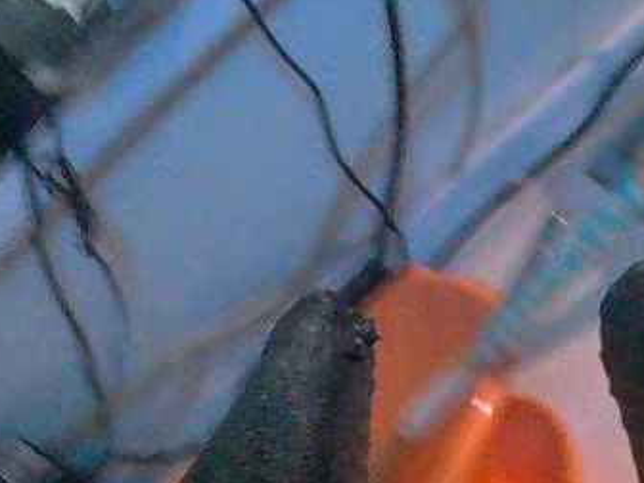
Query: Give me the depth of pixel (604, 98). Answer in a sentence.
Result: Looking through the camera, pixel (604, 98) is about 48.8 cm away.
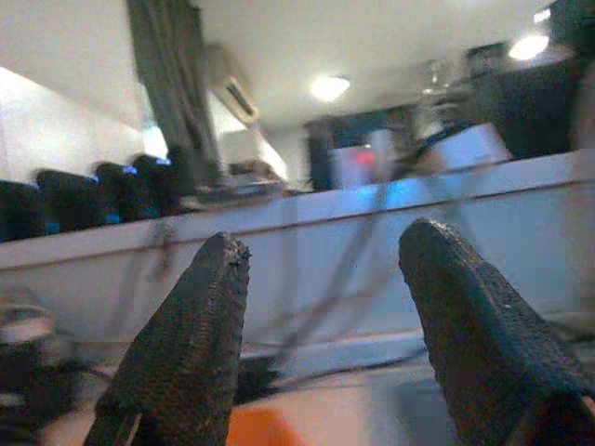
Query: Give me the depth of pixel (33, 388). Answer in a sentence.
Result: Looking through the camera, pixel (33, 388) is about 43.4 cm away.
